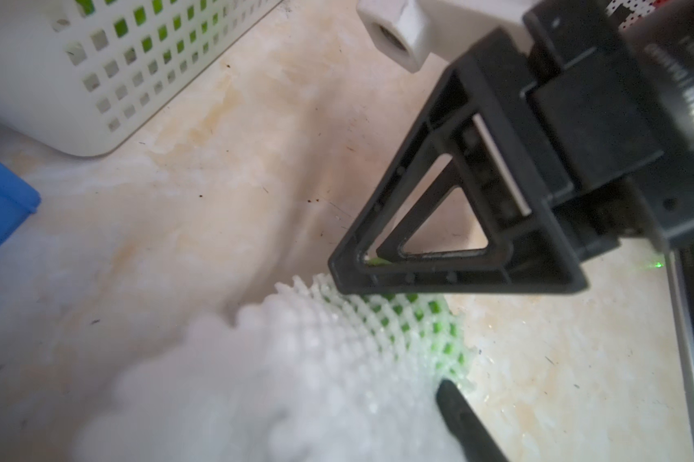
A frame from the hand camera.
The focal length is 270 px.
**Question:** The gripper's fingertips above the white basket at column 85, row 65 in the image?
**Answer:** no

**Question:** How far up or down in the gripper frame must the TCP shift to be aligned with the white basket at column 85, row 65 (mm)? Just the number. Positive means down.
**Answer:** -98

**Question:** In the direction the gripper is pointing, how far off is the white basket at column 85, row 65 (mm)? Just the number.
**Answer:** 68

